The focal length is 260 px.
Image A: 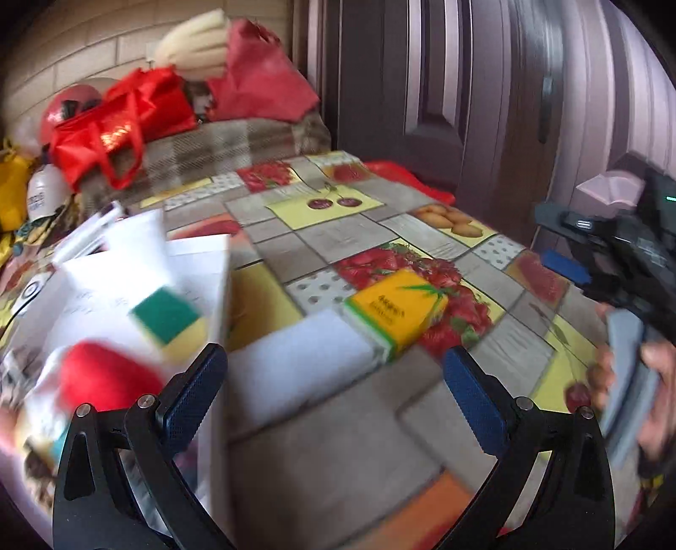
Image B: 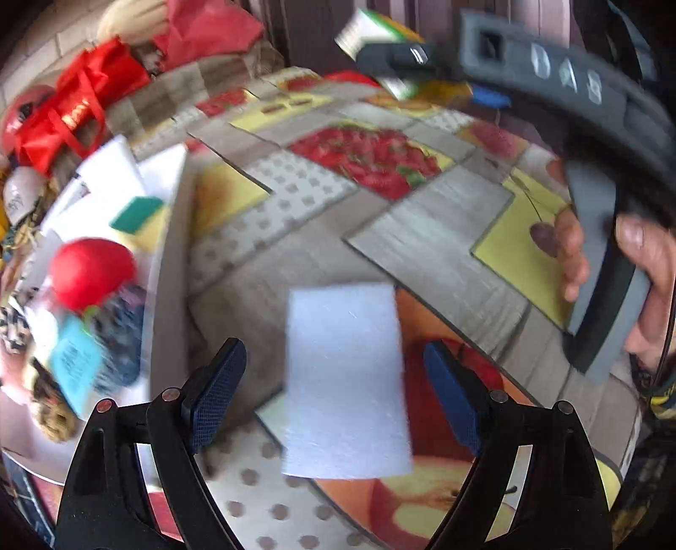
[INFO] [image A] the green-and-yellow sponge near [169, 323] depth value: 15.6 cm.
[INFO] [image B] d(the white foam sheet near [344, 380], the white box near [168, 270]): 11.6 cm.
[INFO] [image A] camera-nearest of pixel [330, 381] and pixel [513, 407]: Pixel [513, 407].
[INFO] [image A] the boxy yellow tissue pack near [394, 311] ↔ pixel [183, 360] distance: 15.6 cm.
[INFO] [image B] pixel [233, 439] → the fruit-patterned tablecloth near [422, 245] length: 15.8 cm.
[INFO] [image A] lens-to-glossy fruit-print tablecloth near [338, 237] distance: 31.1 cm.
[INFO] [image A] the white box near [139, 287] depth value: 18.0 cm.
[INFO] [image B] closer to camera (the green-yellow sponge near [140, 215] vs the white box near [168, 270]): The white box.
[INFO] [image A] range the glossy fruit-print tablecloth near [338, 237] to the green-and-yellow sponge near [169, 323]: 21.3 cm.
